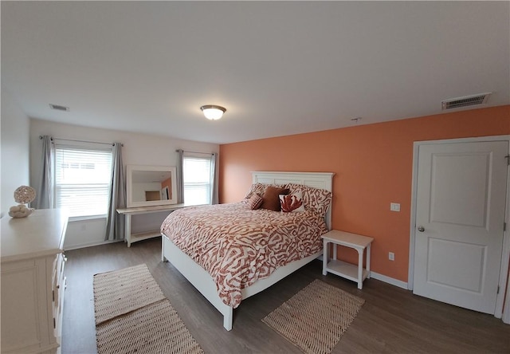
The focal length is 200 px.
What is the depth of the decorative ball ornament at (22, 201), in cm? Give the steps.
Edges: (22, 185), (22, 218)
Physical span ≈ 34.9 cm
Span in the image = 218 - 185 = 33 px
Distance from the camera = focal length · physical span / span in the image = 200 · 34.9 / 33 = 211.5 cm
